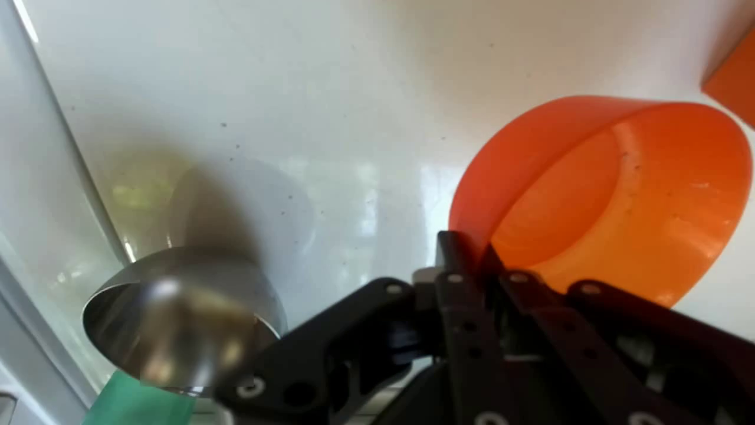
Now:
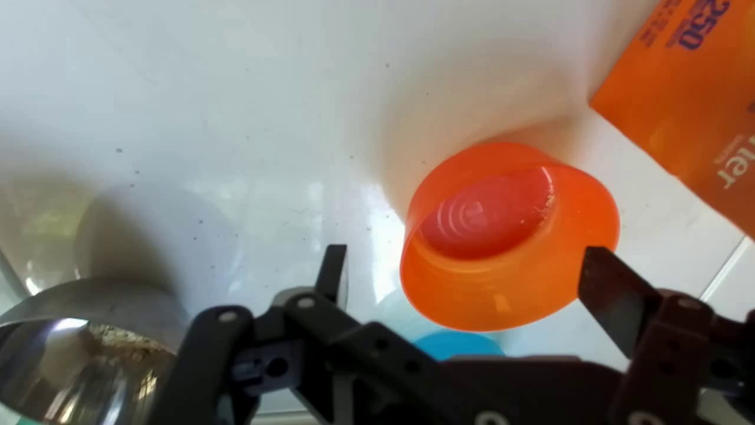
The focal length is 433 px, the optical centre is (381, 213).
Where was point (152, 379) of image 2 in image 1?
[236, 345]
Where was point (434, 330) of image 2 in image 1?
hidden
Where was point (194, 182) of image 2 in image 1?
[286, 157]
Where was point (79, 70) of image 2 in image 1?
[188, 46]
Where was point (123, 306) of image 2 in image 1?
[219, 274]
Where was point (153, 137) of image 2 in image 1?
[251, 112]
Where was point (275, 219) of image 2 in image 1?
[360, 197]
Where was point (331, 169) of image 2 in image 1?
[420, 147]
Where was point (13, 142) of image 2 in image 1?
[125, 116]
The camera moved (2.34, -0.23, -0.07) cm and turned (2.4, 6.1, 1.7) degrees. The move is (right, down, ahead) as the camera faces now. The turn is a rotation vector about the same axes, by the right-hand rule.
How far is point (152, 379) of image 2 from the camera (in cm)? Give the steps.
Match in image 1: (236, 345)
Lens distortion: small
Without the rotation = (236, 345) rotated by (-2.4, -6.1, -1.7) degrees = (185, 376)
Parallax in x = 185 - 152 = 33 px
Pixels from centre = 185 - 381 = -196 px
Depth = (focal length * move right - pixels from centre * move ahead) / parallax = (433 * 2.34 - (-196) * (-0.07)) / 33 = (1013.22 - 13.72) / 33 = 999.5 / 33 = 30.3 cm
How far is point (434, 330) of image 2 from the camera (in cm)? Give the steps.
Match in image 1: hidden, so can't triangulate
Depth by eye: about 34.1 cm
